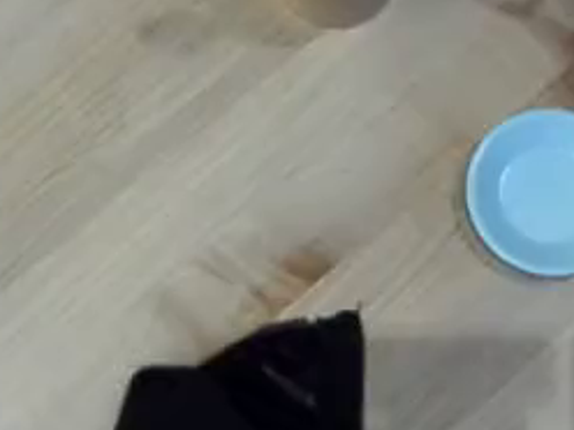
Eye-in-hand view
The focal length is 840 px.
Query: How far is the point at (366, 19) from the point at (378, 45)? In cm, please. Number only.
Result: 1.4
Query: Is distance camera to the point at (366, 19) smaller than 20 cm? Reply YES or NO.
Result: NO
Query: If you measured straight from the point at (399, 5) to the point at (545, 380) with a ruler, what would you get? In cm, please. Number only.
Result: 19.4
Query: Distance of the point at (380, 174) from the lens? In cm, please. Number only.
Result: 39.8
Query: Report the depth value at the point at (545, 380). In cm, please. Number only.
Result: 37.1
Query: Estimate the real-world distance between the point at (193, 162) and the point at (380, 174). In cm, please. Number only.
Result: 8.8
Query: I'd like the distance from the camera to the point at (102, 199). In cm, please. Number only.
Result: 40.4
